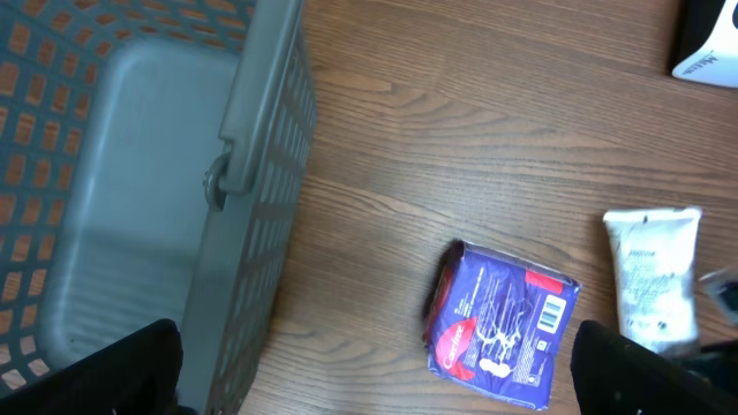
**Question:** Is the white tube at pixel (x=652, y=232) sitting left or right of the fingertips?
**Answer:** right

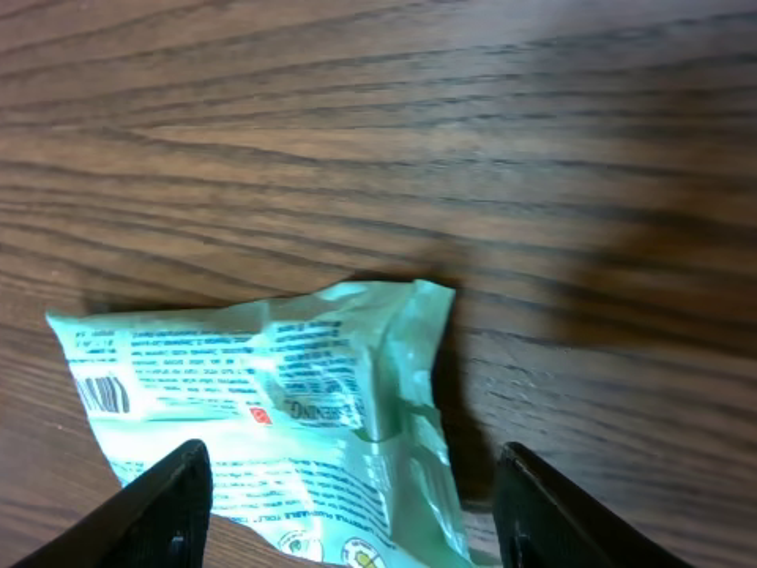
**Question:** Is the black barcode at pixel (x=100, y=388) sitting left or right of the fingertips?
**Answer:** left

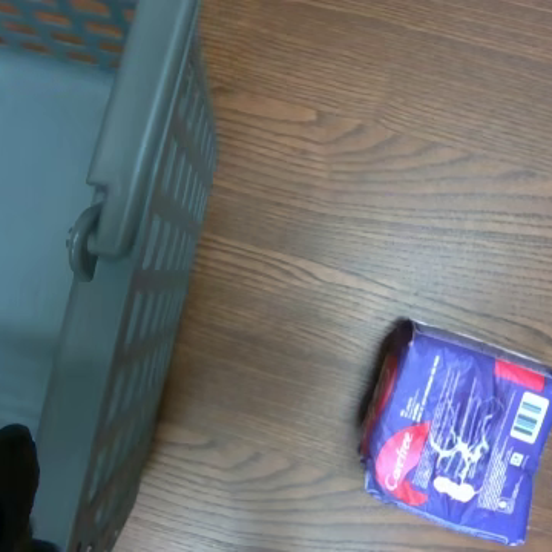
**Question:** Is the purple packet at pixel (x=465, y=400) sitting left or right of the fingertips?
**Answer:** right

